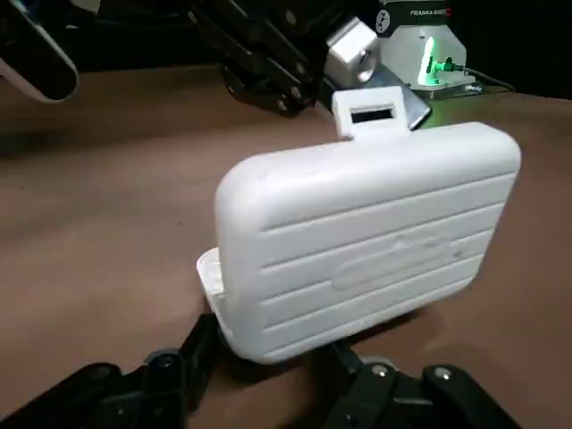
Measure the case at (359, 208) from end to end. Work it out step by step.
Physical size ~ 13.8 cm
Edges: (199, 275), (516, 143)
Size in the image = sqrt((516 - 199)**2 + (275 - 143)**2) = 343 px
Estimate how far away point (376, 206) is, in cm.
9.2
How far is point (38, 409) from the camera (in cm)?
8.6
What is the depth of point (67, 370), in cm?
15.0
